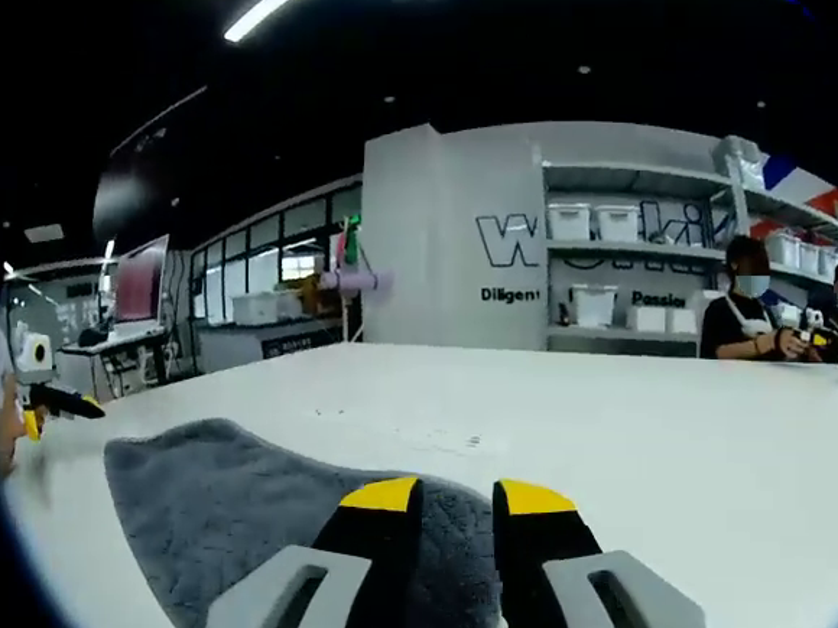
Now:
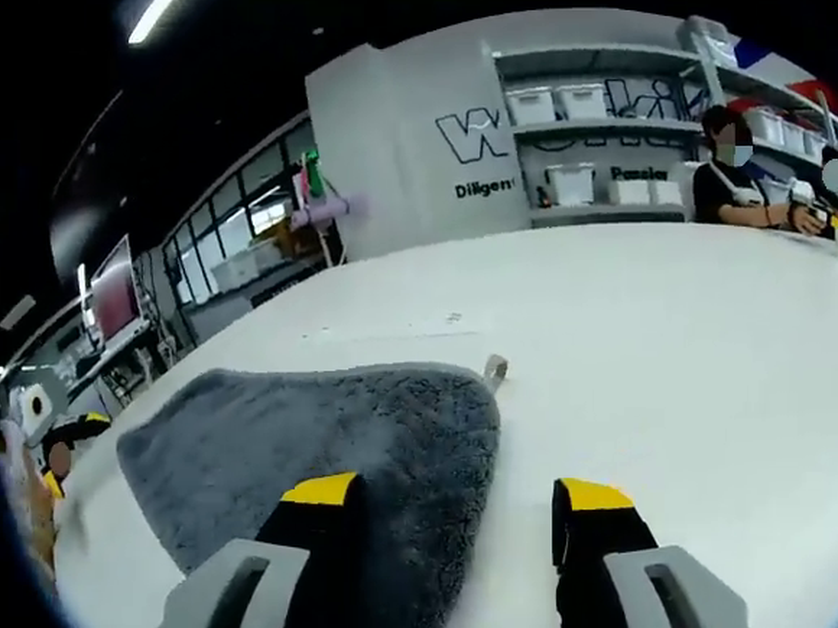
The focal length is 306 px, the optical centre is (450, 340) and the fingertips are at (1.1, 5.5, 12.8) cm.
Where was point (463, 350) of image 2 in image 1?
[479, 474]
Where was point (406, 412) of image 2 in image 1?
[434, 524]
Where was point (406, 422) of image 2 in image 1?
[433, 534]
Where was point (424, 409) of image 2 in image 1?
[450, 527]
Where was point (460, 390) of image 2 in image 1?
[480, 515]
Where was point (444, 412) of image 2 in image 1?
[468, 534]
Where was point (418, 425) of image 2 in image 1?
[444, 541]
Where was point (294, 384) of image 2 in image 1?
[313, 473]
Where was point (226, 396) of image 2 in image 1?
[235, 453]
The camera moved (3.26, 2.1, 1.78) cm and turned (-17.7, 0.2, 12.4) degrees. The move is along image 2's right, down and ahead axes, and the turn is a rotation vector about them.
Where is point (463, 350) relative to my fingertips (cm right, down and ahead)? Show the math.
Same point in image 1: (479, 474)
Lens distortion: too large to triangulate
Depth by eye ≈ 27.4 cm
Right of the camera = (x - centre x) · depth / focal length = (463 - 450) · 27.4 / 306 = 1.2 cm
Down from the camera = (y - centre y) · depth / focal length = (350 - 340) · 27.4 / 306 = 0.9 cm
From the fingertips = (right, down, depth) - fingertips = (1.2, 0.9, 27.4) - (1.1, 5.5, 12.8) = (0.1, -4.6, 14.6) cm
Would the fingertips close on that exact spot? no
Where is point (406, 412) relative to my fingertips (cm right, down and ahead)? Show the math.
Same point in image 1: (434, 524)
Lens distortion: too large to triangulate
Depth by eye ≈ 14.5 cm
Right of the camera = (x - centre x) · depth / focal length = (406 - 450) · 14.5 / 306 = -2.1 cm
Down from the camera = (y - centre y) · depth / focal length = (412 - 340) · 14.5 / 306 = 3.4 cm
From the fingertips = (right, down, depth) - fingertips = (-2.1, 3.4, 14.5) - (1.1, 5.5, 12.8) = (-3.2, -2.1, 1.7) cm
Would the fingertips close on that exact spot? no
